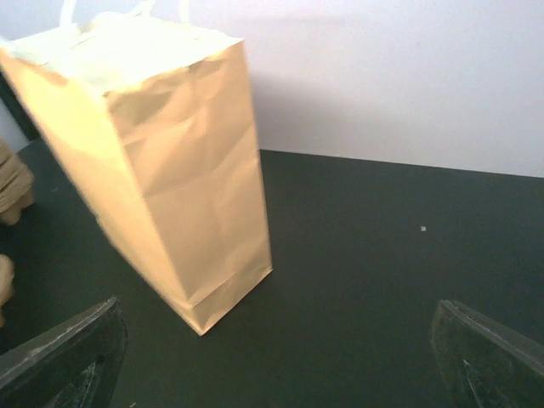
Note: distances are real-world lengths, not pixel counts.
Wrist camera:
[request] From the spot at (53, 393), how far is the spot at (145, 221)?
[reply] It comes to 187mm.
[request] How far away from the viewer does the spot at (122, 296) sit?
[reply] Maybe 404mm.
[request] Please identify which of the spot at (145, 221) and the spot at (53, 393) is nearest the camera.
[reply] Looks like the spot at (53, 393).
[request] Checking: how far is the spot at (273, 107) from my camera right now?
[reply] The depth is 546mm.
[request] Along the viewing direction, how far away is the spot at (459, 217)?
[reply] Maybe 446mm.
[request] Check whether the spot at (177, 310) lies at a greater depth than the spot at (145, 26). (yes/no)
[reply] yes
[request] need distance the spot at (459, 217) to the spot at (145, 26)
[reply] Looks like 433mm.
